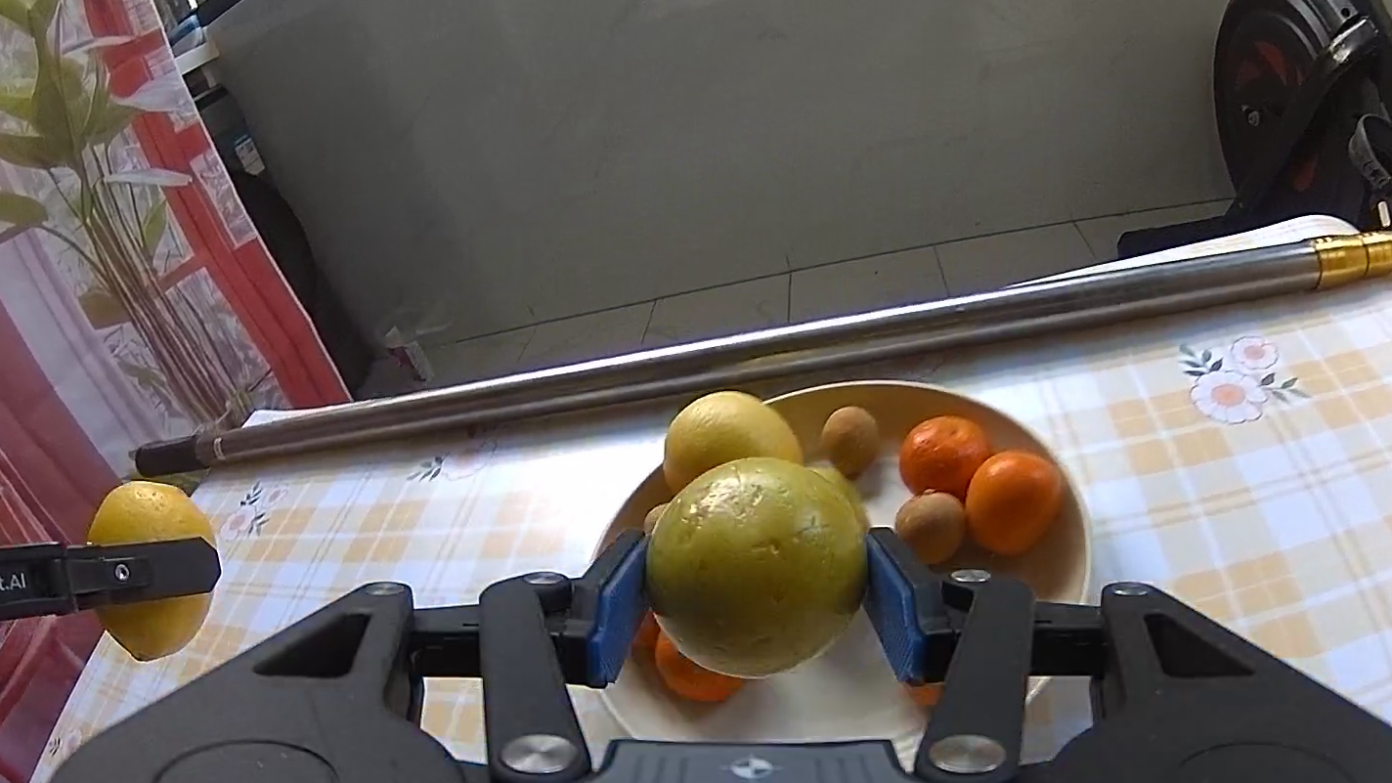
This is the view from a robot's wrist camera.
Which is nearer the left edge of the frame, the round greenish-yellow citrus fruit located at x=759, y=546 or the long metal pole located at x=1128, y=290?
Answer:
the round greenish-yellow citrus fruit
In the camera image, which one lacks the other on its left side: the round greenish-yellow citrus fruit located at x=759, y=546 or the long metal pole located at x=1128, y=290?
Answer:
the round greenish-yellow citrus fruit
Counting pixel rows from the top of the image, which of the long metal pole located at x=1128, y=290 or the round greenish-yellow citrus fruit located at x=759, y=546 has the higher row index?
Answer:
the round greenish-yellow citrus fruit
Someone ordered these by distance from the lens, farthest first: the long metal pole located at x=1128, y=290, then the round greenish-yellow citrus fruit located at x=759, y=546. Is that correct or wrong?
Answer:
correct
